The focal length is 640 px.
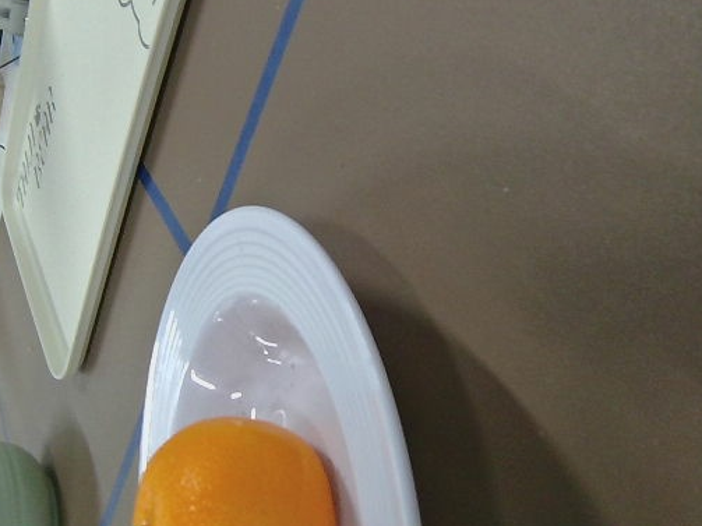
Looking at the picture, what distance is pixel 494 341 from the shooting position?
0.592ft

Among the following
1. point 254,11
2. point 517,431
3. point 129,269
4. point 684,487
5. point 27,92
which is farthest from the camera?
point 27,92

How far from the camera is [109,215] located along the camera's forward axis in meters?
0.387

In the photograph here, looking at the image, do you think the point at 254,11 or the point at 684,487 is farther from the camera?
the point at 254,11

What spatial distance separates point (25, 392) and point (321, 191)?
18.37 inches

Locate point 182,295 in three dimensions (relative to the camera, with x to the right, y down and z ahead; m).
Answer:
(-0.067, 0.013, 0.253)

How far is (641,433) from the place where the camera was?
0.488 feet

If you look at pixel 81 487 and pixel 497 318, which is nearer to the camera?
pixel 497 318

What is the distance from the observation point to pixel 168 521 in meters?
0.180

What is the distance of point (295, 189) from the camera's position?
0.843 ft

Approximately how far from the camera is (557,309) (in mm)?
166

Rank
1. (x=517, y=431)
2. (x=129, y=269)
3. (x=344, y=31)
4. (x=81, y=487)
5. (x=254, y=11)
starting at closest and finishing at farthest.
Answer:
(x=517, y=431) < (x=344, y=31) < (x=254, y=11) < (x=129, y=269) < (x=81, y=487)

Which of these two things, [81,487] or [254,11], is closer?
[254,11]

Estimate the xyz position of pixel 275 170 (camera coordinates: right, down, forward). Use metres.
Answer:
(-0.032, -0.039, 0.268)

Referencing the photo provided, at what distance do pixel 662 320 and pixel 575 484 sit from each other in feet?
0.154

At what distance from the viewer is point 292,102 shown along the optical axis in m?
0.258

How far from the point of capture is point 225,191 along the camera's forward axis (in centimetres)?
30.1

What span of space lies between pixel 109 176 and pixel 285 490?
29.5cm

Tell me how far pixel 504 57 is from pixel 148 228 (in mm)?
252

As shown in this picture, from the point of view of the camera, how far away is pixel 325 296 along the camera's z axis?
16.5 cm

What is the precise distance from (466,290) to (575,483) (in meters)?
0.058

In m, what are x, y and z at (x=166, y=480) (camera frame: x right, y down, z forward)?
(-0.053, 0.063, 0.186)

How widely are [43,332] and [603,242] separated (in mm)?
454
